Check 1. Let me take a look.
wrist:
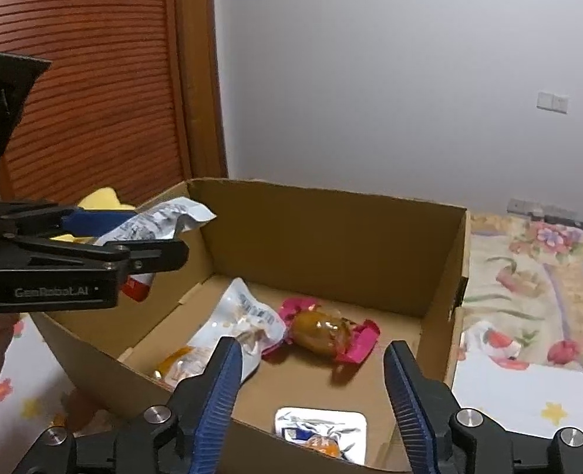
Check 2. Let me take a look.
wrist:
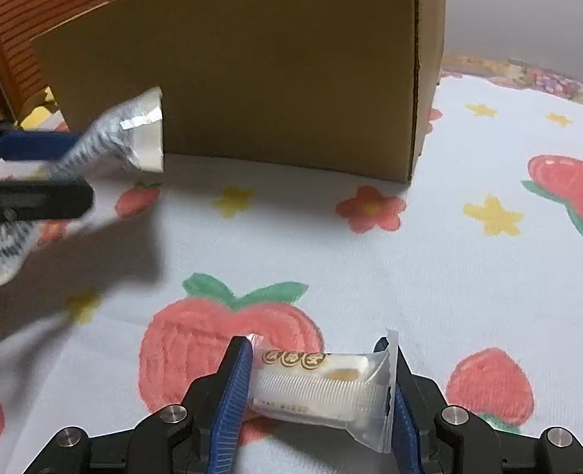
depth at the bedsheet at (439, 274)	0.148 metres
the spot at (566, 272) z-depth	0.134 metres
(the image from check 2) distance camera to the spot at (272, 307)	0.151 metres
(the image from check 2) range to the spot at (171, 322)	0.153 metres
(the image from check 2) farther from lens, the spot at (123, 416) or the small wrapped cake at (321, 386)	the spot at (123, 416)
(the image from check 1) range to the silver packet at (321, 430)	0.235 metres
